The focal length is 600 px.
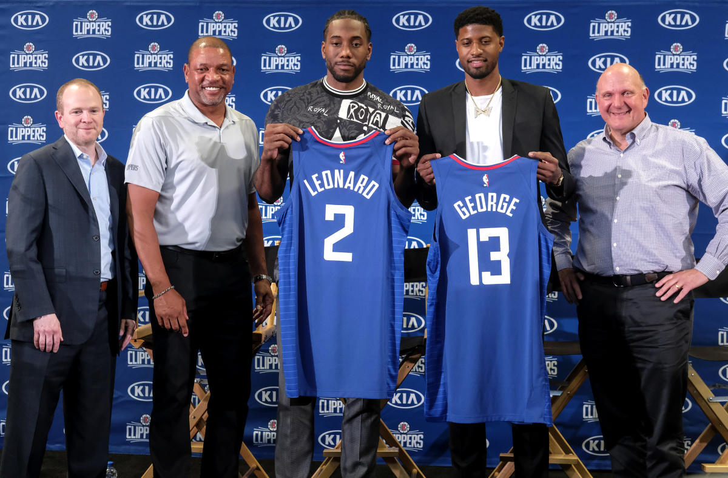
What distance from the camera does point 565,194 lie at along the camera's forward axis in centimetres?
274

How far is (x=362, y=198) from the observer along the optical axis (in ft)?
7.92

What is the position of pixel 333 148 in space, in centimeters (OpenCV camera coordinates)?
(-12, -36, 242)

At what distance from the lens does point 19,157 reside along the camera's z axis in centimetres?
437

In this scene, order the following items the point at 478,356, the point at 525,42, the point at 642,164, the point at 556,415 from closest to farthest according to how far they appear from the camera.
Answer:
the point at 478,356 → the point at 642,164 → the point at 556,415 → the point at 525,42

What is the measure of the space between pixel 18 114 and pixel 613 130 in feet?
13.2

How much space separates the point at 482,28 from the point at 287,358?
162 centimetres

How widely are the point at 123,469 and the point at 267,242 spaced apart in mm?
1781

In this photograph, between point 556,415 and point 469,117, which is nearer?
point 469,117

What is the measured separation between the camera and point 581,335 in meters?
2.99

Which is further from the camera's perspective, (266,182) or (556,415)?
(556,415)

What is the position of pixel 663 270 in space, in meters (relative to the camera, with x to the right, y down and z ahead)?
(1.42, 0.15, 2.83)

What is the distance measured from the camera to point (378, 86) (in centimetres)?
427

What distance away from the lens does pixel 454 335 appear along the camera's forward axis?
8.07 ft

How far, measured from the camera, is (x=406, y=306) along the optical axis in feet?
14.0

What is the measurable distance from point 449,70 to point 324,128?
78.2 inches

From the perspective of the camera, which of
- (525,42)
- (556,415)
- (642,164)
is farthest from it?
(525,42)

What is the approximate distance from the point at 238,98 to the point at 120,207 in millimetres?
1816

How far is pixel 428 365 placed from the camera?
2.50m

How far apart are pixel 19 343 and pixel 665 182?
3.02 meters

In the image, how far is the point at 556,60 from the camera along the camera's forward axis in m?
4.18

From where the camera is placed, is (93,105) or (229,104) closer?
(93,105)

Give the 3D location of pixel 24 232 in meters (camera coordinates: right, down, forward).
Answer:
(-1.44, -0.03, 2.54)
